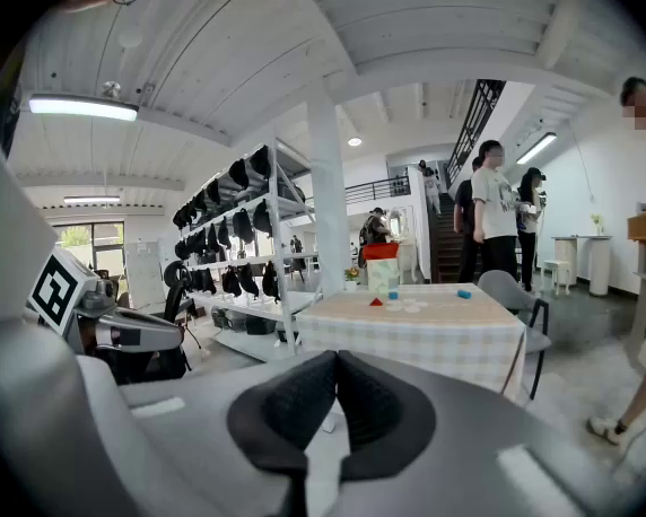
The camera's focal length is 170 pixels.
Prompt: Find how much deeper the container at (x=381, y=271) is than the surface at (x=443, y=327) in this image. In centimetres, please. Answer in a sentence.
Response: The gap is 46.7 centimetres.

Prompt: Between the red block at (x=376, y=300) and the surface at (x=219, y=177), which is further from where the shot was taken? Answer in a sentence.
Response: The surface at (x=219, y=177), it's more distant.

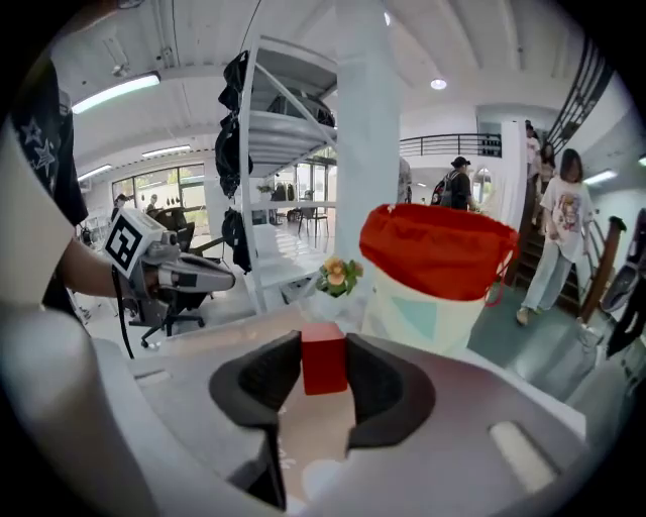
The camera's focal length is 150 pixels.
Prompt: Find how much deeper the red-lined container at (x=440, y=252) is than the red block at (x=324, y=358) in this image. In centimetres, please. Answer in a sentence.
Response: The gap is 3.5 centimetres.

Prompt: Between the surface at (x=337, y=269) and the surface at (x=384, y=326), which is further from where the shot was taken? Answer in a sentence.
Response: The surface at (x=337, y=269), it's more distant.

